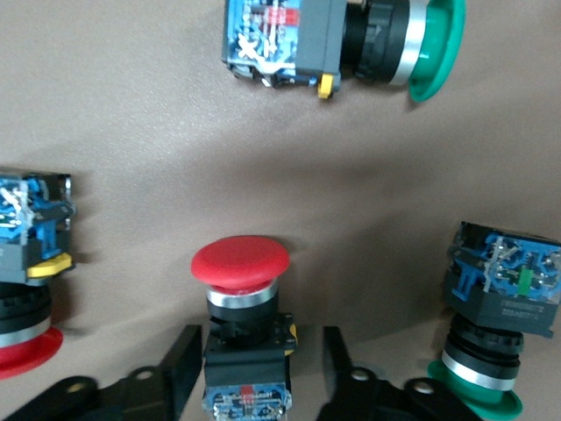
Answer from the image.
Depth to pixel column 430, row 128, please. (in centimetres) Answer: about 14.7 centimetres
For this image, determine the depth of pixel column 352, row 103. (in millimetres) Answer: about 143 millimetres
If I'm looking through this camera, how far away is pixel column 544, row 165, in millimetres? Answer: about 154 millimetres
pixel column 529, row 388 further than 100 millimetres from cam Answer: yes
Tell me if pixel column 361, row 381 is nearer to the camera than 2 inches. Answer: no
